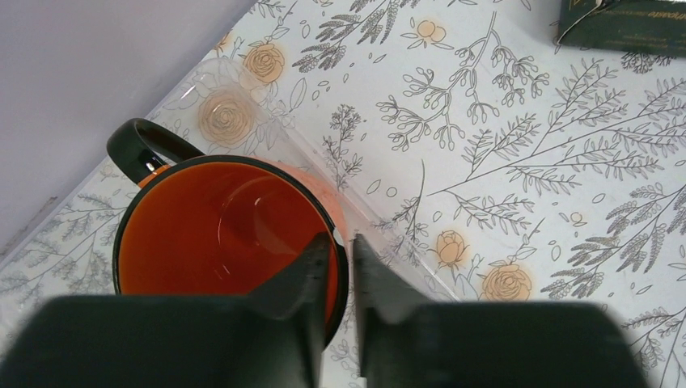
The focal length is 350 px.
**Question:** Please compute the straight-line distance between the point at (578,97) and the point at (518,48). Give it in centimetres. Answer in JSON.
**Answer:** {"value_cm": 4.5}

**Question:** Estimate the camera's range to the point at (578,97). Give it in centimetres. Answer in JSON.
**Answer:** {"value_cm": 20.1}

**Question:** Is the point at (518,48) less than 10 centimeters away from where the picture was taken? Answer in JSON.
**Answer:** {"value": false}

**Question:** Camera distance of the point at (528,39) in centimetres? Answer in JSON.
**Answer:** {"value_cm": 20.5}

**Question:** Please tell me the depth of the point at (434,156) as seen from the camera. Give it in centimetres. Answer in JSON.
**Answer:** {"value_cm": 20.9}

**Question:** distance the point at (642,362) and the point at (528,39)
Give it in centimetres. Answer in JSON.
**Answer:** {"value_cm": 19.6}

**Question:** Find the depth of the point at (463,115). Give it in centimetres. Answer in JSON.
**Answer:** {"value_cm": 20.7}

